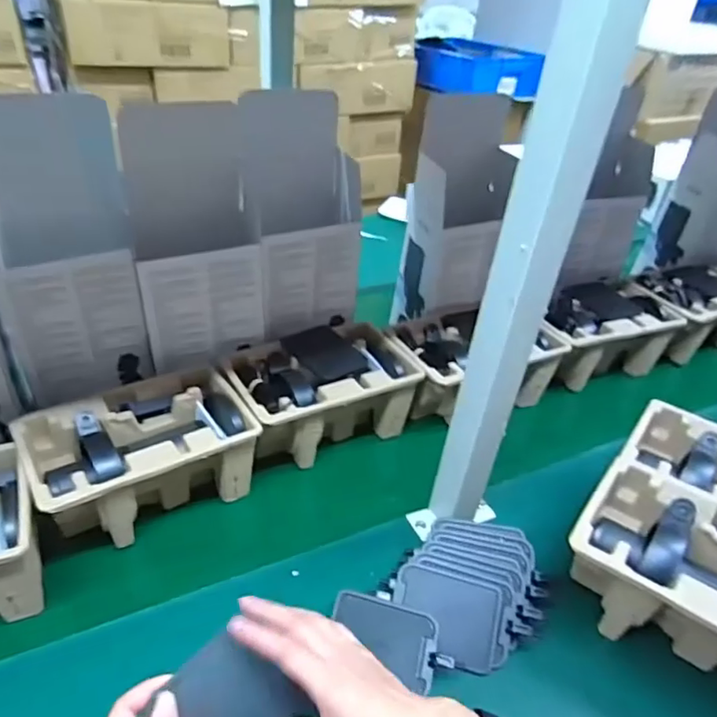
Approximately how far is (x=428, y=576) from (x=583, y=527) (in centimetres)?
15.0

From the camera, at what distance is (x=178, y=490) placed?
1.988 feet

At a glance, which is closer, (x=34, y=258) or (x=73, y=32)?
(x=34, y=258)

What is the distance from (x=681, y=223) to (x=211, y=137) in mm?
869

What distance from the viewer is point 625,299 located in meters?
0.910

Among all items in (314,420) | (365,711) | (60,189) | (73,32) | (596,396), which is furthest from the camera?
(73,32)

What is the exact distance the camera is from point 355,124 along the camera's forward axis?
2.294m

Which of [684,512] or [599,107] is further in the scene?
[684,512]

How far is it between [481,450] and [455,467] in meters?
0.036

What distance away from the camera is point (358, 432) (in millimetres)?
739

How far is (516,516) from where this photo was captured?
68.0cm

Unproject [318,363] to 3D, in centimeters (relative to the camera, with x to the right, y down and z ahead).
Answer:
(-5.1, 0.8, 68.7)

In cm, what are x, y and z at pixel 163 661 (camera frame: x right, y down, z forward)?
(-19.2, 29.8, 51.4)

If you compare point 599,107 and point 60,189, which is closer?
point 599,107

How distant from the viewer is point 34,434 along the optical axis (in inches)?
22.01

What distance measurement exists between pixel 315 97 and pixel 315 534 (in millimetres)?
572

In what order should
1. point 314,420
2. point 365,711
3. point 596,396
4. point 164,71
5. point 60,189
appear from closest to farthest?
point 365,711
point 314,420
point 60,189
point 596,396
point 164,71

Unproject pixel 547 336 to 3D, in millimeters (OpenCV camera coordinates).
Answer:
(264, -28, 802)

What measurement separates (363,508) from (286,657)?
35.8 cm

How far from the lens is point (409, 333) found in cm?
76.9

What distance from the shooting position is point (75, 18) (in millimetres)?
1583

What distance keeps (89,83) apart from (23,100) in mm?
1316

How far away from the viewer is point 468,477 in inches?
22.26
